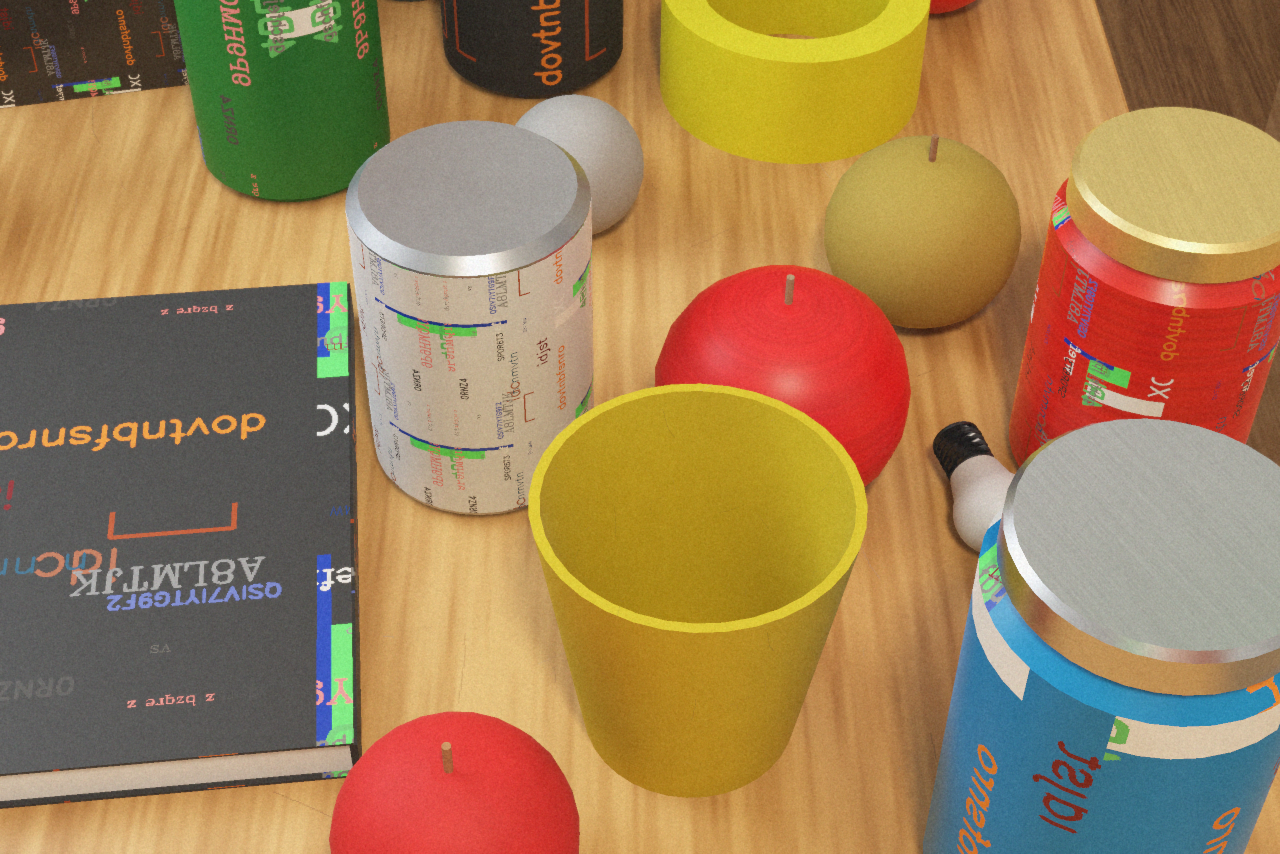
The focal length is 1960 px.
1. Which lies at a shorter distance from the camera: the point at [459, 10] or the point at [137, 459]?
Looks like the point at [137, 459].
2. How far does the bulb at [971, 479] lie from the point of view of this shot? Roughly is fine.
I'd estimate 0.63 metres.
3. From this vantage point, how far off is the jar at [1156, 280]? Roughly is fine.
Around 0.57 metres.
4. Using depth, how far is the jar at [1156, 280] from the cup at [695, 551]? Roughly is fine.
Roughly 0.16 metres.
5. How far are the bulb at [971, 479] and the point at [459, 10] from each other? Roughly is fine.
The distance is about 0.30 metres.
6. Which is the more faraway one, the point at [303, 427] or the point at [887, 97]?
the point at [887, 97]
